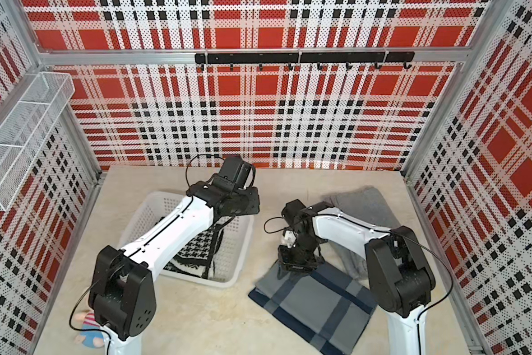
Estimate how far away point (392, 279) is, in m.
0.55
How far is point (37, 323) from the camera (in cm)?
92.6
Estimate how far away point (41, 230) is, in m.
0.95
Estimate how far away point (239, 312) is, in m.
0.90
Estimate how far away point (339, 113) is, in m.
1.11
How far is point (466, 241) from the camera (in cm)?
97.1
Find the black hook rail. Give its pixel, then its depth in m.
(290, 58), 0.900 m
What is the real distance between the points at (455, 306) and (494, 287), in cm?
11.3
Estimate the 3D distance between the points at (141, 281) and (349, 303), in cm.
62.2
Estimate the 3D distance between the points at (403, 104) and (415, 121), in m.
0.09
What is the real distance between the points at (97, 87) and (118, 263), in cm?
69.3
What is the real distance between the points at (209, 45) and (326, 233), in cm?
60.0
